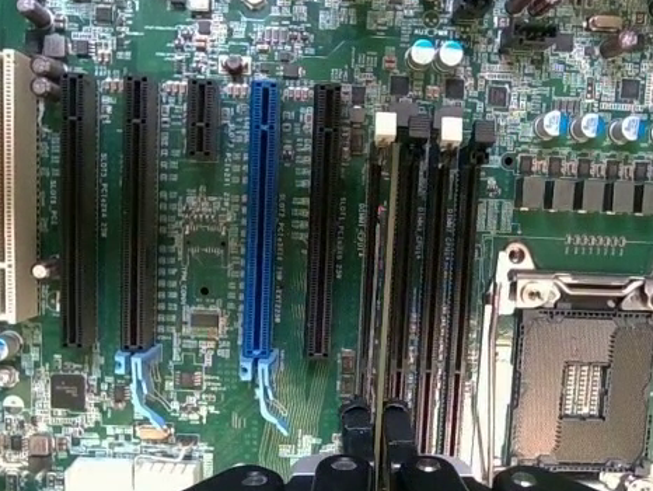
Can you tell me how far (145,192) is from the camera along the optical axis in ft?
0.593

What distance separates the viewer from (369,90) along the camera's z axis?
188mm

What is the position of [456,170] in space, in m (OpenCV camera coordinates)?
(0.044, -0.025, 0.188)

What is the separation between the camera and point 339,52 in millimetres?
188

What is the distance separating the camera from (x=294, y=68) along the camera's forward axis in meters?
0.187

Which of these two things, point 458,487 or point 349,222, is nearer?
point 458,487

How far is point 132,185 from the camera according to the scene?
179 millimetres

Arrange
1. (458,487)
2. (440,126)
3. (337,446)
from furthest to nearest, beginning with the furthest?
(337,446) > (440,126) > (458,487)

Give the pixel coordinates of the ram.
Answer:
(384, 289)

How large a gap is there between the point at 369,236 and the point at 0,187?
11.9 centimetres

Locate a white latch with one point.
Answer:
(387,128)

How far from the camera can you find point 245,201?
0.189 m

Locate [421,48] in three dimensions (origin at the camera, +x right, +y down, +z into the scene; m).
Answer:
(0.031, -0.063, 0.179)

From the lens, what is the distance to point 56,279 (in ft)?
0.622

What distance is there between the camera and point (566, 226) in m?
0.191

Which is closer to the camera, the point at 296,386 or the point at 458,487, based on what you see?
the point at 458,487

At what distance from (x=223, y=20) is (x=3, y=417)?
0.158 m

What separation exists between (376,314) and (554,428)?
76 mm

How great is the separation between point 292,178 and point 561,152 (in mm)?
93
